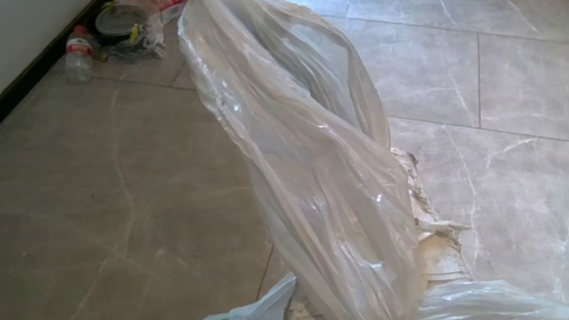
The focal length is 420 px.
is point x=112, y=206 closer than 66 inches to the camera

Yes

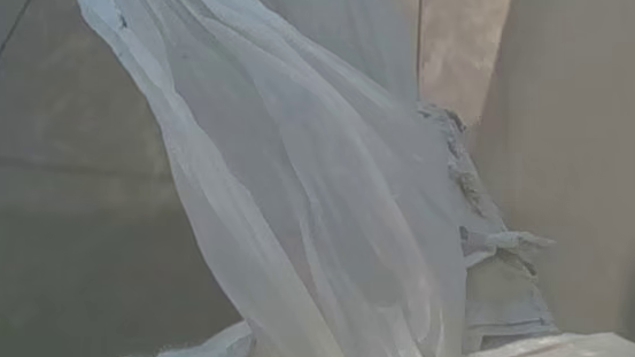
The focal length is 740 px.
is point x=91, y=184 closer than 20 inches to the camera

No

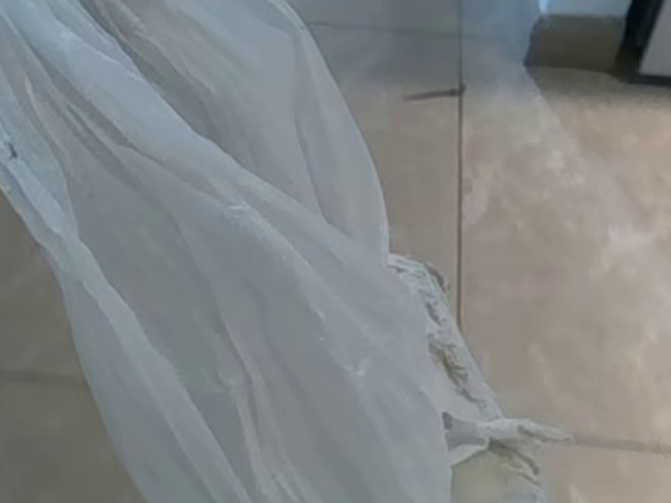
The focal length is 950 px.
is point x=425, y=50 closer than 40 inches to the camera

No

